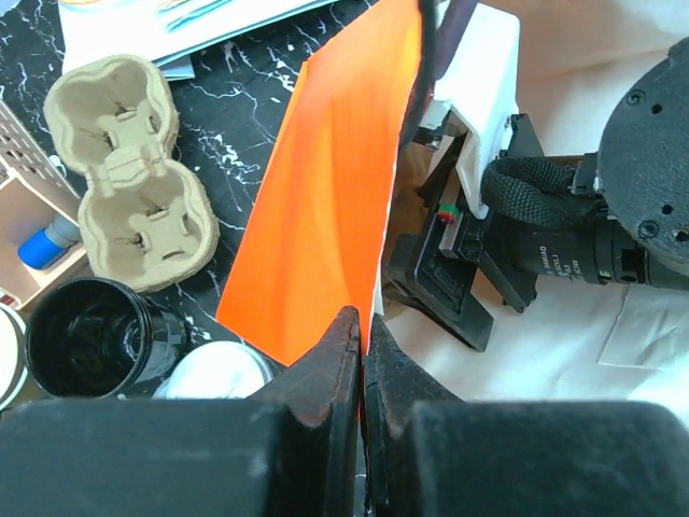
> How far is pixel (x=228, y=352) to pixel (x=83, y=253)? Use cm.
17.3 cm
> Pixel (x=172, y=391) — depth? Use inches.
15.9 in
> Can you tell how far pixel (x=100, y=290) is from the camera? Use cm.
35.6 cm
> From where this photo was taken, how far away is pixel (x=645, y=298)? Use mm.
271 mm
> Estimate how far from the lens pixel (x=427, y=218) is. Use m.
0.196 m
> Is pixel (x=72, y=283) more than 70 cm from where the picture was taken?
no
